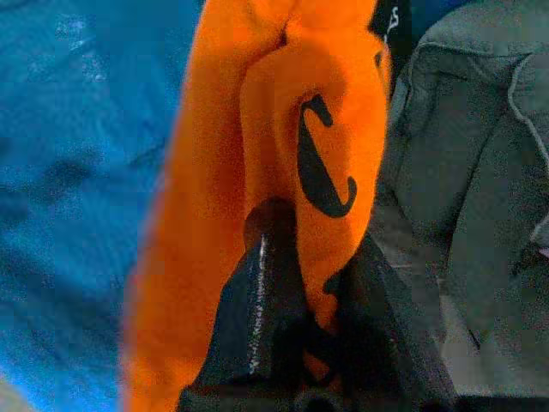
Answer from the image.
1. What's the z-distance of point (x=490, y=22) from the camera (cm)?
54.1 cm
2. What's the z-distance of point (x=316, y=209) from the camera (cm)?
6.3 cm
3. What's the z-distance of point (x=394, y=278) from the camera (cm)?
6.3 cm
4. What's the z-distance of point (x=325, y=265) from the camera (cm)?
6.4 cm
